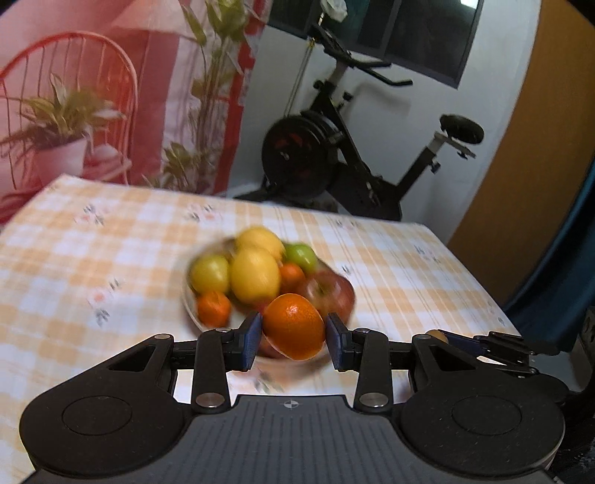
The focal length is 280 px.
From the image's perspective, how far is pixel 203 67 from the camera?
67.1 cm

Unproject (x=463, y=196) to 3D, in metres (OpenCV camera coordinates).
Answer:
(0.888, -0.291, 1.220)

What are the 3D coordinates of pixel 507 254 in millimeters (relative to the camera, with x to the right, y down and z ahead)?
(704, 5, 703)

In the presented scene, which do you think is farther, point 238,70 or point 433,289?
point 238,70

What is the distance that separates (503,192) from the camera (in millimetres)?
663

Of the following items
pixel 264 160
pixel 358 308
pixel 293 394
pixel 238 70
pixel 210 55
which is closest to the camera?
pixel 293 394

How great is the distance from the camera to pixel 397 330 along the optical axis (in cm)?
34.1

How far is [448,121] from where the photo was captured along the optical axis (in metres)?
0.862

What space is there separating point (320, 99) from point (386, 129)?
0.405m

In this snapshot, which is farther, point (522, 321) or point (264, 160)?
point (264, 160)

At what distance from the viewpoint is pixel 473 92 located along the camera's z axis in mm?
983

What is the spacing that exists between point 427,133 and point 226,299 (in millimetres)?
1387

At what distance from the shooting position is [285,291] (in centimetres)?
31.4

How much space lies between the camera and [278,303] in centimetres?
15.0

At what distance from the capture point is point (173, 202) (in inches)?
17.77

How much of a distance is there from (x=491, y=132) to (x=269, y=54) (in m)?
1.233

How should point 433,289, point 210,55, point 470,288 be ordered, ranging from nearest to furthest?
point 433,289 < point 470,288 < point 210,55

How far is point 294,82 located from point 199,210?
140.8 cm

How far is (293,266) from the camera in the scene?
0.329m

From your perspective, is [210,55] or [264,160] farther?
[264,160]

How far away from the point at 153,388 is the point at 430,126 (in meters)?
1.522

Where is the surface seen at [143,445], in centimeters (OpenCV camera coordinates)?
(-3.0, 3.9, 4.1)

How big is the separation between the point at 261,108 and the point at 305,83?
345 millimetres
